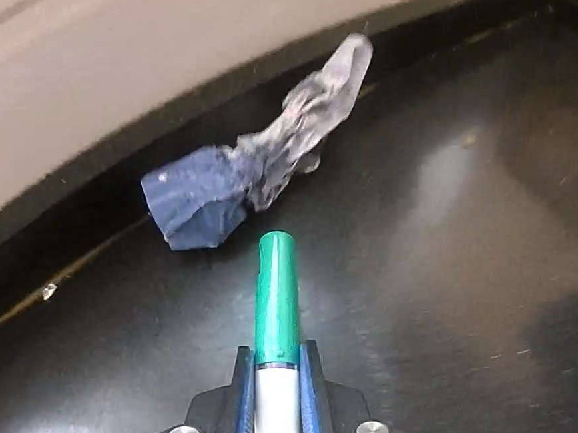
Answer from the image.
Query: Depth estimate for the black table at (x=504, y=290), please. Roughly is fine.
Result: 0.16 meters
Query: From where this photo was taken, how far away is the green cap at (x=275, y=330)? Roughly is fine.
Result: 0.12 meters
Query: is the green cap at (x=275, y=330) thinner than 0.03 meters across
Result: Yes
